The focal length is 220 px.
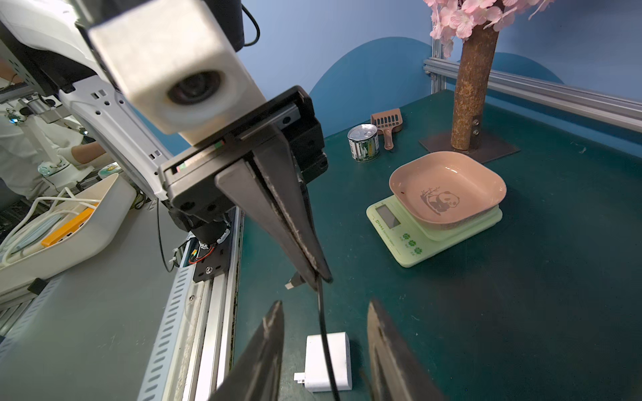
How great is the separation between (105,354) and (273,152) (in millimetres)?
519

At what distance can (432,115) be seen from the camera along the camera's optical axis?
0.682m

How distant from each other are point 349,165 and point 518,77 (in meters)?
0.445

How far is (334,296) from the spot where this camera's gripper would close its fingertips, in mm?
279

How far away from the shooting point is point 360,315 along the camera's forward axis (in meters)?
0.322

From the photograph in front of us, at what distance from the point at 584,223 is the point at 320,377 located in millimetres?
422

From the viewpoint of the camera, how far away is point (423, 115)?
2.289ft

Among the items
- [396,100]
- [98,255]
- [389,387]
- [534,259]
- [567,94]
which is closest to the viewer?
[389,387]

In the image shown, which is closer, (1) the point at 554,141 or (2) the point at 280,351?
(2) the point at 280,351

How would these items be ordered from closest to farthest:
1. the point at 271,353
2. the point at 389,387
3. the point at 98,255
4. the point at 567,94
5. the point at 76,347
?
the point at 389,387, the point at 271,353, the point at 76,347, the point at 567,94, the point at 98,255

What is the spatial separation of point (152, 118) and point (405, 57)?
0.842 m

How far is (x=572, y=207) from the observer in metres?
0.352

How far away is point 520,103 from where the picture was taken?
549 millimetres

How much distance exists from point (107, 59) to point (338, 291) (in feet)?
1.174

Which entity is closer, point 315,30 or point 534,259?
point 534,259

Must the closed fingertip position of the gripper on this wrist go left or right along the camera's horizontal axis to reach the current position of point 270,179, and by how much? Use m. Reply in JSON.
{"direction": "left", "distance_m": 0.028}

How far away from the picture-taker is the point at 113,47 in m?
0.063

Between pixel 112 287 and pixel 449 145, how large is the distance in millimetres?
840

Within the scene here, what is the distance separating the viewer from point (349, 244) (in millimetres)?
418

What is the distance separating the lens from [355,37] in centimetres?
68.3

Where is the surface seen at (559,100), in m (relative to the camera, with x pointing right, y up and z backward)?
(0.486, 0.166, -0.456)

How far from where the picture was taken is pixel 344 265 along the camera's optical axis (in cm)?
38.8

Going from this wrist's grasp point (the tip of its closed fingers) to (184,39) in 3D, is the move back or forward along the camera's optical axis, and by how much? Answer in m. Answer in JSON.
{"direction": "back", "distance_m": 0.031}

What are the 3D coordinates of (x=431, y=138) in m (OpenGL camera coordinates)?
(0.295, 0.126, -0.598)

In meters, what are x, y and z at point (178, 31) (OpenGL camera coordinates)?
(-0.041, 0.042, -0.064)

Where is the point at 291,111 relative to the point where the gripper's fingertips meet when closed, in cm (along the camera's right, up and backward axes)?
(-1.8, 9.4, -4.1)

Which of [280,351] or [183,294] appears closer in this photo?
[280,351]
